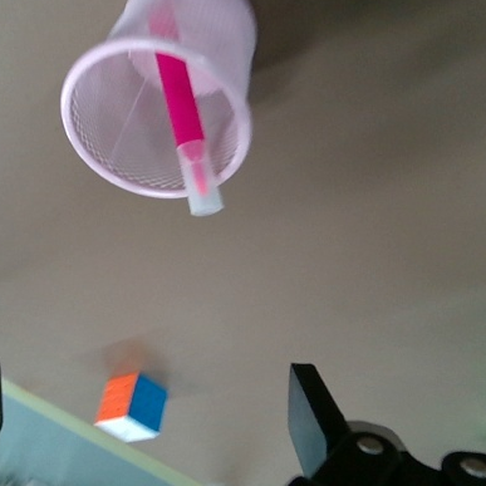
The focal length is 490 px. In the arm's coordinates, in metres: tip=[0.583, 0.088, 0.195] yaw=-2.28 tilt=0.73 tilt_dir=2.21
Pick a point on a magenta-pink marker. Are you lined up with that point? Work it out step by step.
Magenta-pink marker: pixel (181, 122)
Where the gripper would land if it went straight down: (198, 160)
Gap right in the picture ~ -0.011 m
Gap up in the picture ~ 0.011 m
Picture right, in the arm's axes = (cos(yaw), sin(yaw)) = (cos(-2.28), sin(-2.28)) = (-0.651, -0.759)
Picture up, in the arm's axes = (-sin(yaw), cos(yaw)) = (0.759, -0.651)
Move = gap right * picture right + gap up * picture up = -0.011 * (-0.651, -0.759) + 0.011 * (0.759, -0.651) = (0.016, 0.001) m
Goal = tip + move = (0.583, 0.088) + (0.016, 0.001) = (0.599, 0.089) m
Length of the move = sqrt(0.016**2 + 0.001**2) = 0.016 m
Lined up (within 0.02 m)? 0.016 < 0.02, so yes
